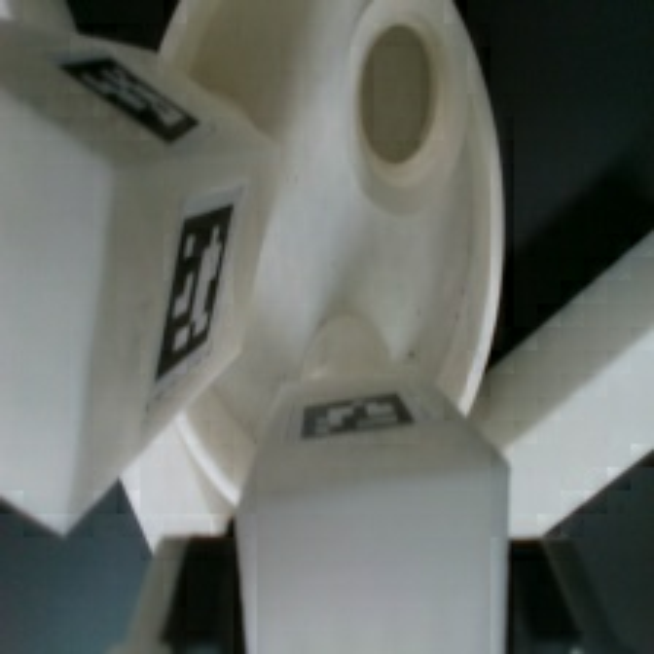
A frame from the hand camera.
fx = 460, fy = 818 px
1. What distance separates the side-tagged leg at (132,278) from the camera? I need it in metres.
0.075 m
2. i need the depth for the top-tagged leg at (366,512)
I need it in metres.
0.054 m
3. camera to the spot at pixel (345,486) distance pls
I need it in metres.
0.054 m
